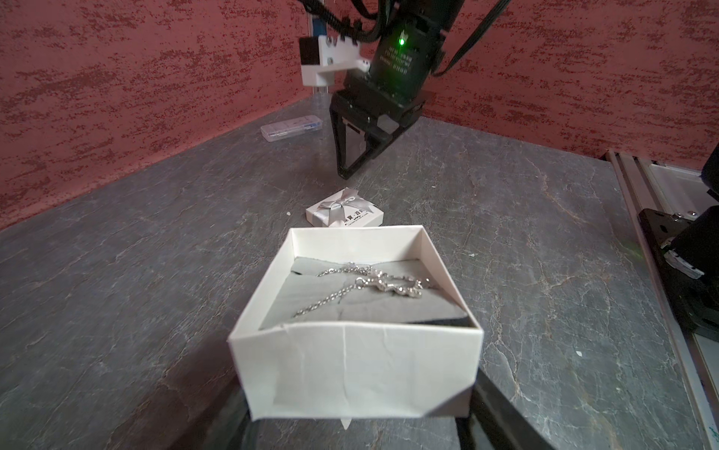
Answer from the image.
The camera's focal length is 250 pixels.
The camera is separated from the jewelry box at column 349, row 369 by 7 centimetres.
